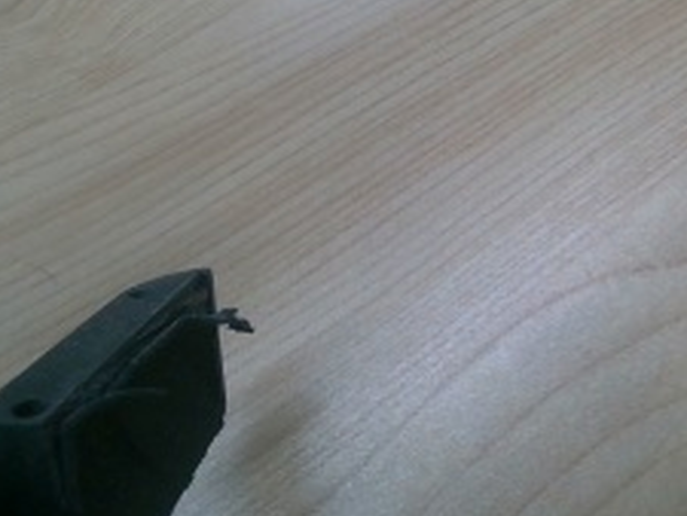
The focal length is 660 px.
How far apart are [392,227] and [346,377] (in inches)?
1.23

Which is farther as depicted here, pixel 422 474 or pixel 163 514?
pixel 422 474

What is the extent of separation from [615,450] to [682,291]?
34 millimetres

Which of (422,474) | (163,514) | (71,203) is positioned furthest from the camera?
(71,203)

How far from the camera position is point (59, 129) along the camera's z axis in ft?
0.490

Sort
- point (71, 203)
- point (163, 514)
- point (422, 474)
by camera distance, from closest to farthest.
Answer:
point (163, 514), point (422, 474), point (71, 203)

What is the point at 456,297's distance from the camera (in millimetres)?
124

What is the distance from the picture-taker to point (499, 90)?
144mm

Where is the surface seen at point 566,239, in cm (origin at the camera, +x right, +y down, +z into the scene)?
(4.4, -0.4, 12.6)

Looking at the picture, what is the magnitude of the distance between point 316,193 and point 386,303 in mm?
28

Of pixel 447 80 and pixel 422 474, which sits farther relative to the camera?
pixel 447 80

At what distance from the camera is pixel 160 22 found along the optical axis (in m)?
0.160

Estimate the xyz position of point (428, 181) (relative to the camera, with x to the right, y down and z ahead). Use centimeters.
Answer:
(1.8, -1.6, 13.5)

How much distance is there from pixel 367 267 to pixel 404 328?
0.047ft

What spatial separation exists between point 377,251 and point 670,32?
8.9 cm

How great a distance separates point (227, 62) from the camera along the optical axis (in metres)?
0.153

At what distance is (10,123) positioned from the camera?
15.1 centimetres

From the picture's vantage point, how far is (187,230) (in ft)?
0.446

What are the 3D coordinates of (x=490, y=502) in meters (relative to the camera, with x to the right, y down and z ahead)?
(0.025, 0.041, 0.108)

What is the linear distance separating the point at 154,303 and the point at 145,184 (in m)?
0.063

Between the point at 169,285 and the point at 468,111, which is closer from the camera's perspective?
the point at 169,285

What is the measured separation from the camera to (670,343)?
0.115m

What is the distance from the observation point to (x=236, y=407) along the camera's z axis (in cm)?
12.0
